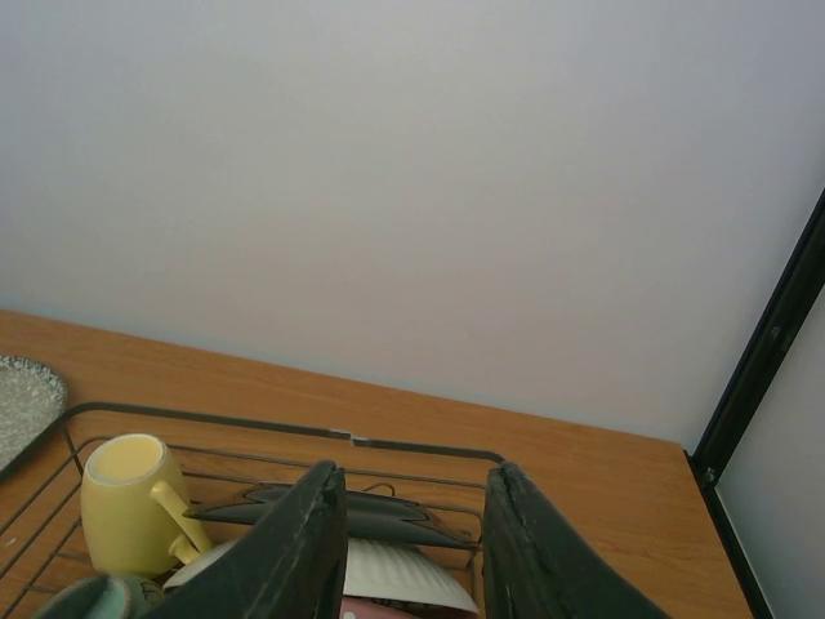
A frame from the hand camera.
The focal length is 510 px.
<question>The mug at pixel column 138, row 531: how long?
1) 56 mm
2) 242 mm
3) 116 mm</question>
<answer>3)</answer>
